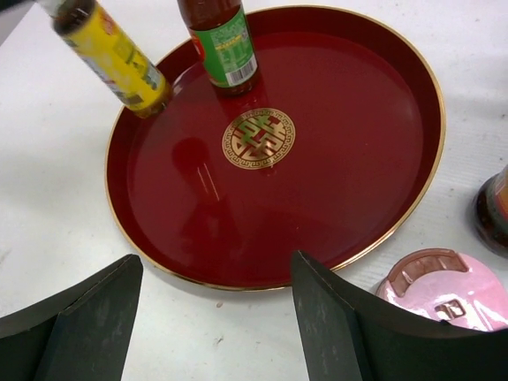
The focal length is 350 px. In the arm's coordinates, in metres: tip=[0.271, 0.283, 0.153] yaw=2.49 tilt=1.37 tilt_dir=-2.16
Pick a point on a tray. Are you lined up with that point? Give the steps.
Tray: pixel (316, 163)
Where the gripper would land if lowered straight down: (273, 320)
Offset right in the image: about 0.050 m
Offset up in the image: about 0.127 m
Image right, in the arm's axes = (cos(yaw), sin(yaw)) = (cos(2.49), sin(2.49)) = (-0.795, 0.606)
Image up, in the arm's axes = (-sin(yaw), cos(yaw)) = (-0.606, -0.795)
Move = offset right * image right + offset up * image up = 0.050 * (-0.795, 0.606) + 0.127 * (-0.606, -0.795) = (-0.117, -0.071) m
Goal = tip + move = (0.271, 0.283) + (-0.117, -0.071) = (0.154, 0.212) m
Length of the move = sqrt((-0.117)^2 + (-0.071)^2) = 0.137 m
Lined up (within 0.02 m)? 0.137 >= 0.02, so no
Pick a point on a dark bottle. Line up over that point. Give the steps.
Dark bottle: pixel (216, 22)
Where the gripper would land if lowered straight down: (273, 320)
Offset right in the image: about -0.011 m
Offset up in the image: about 0.222 m
Image right, in the arm's axes = (cos(yaw), sin(yaw)) = (cos(2.49), sin(2.49)) = (-0.795, 0.606)
Image up, in the arm's axes = (-sin(yaw), cos(yaw)) = (-0.606, -0.795)
Move = offset right * image right + offset up * image up = -0.011 * (-0.795, 0.606) + 0.222 * (-0.606, -0.795) = (-0.126, -0.183) m
Goal = tip + move = (0.271, 0.283) + (-0.126, -0.183) = (0.145, 0.100) m
Length of the move = sqrt((-0.126)^2 + (-0.183)^2) = 0.222 m
Lined up before moving (within 0.02 m)? 0.222 >= 0.02, so no
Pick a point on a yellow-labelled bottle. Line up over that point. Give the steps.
Yellow-labelled bottle: pixel (82, 22)
Where the gripper would land if lowered straight down: (273, 320)
Offset right in the image: about -0.088 m
Offset up in the image: about 0.174 m
Image right, in the arm's axes = (cos(yaw), sin(yaw)) = (cos(2.49), sin(2.49)) = (-0.795, 0.606)
Image up, in the arm's axes = (-sin(yaw), cos(yaw)) = (-0.606, -0.795)
Move = offset right * image right + offset up * image up = -0.088 * (-0.795, 0.606) + 0.174 * (-0.606, -0.795) = (-0.035, -0.192) m
Goal = tip + move = (0.271, 0.283) + (-0.035, -0.192) = (0.236, 0.091) m
Length of the move = sqrt((-0.035)^2 + (-0.192)^2) = 0.195 m
Lined up before moving (within 0.02 m)? 0.195 >= 0.02, so no
